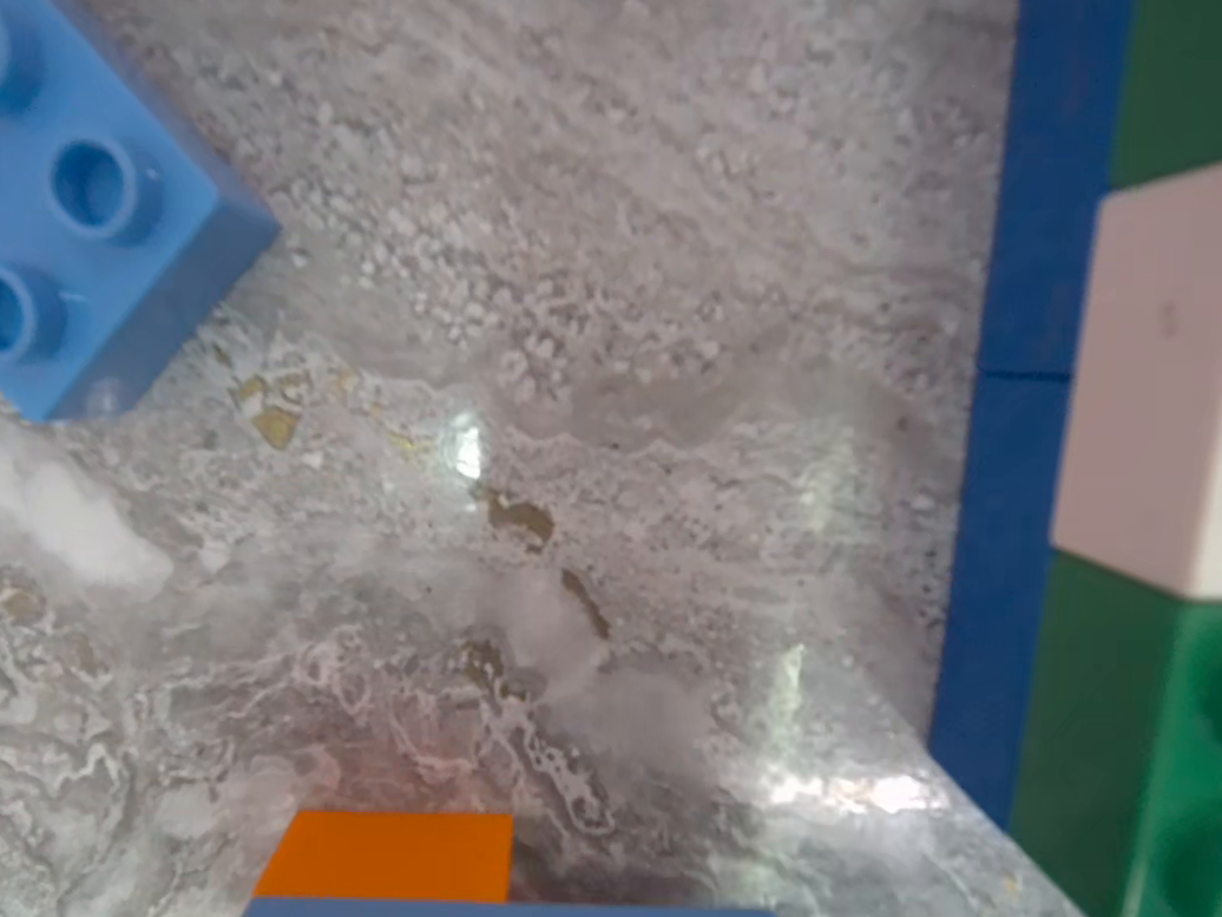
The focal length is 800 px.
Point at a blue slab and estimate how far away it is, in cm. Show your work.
Location: (1020, 408)
Edge pixels: (971, 797), (1025, 378)
Span in the image = sqrt((1025 - 971)^2 + (797 - 378)^2) = 422 px
Actual span: about 4.7 cm
Depth = focal length * actual span / span in the image = 800 * 4.7 / 422 = 8.9 cm
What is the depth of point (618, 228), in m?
0.096
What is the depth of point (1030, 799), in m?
0.086
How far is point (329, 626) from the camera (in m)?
0.110
